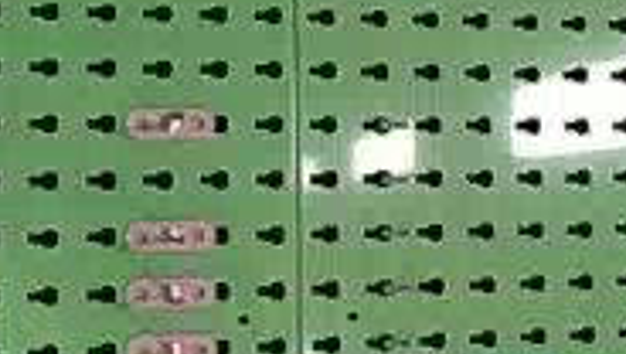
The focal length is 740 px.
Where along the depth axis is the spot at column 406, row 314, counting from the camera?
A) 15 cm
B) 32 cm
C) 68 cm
C
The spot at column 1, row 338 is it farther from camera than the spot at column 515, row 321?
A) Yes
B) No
B
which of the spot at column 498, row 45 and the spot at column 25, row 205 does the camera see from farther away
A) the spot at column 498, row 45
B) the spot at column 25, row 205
A
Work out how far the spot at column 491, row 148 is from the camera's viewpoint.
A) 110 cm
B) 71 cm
B
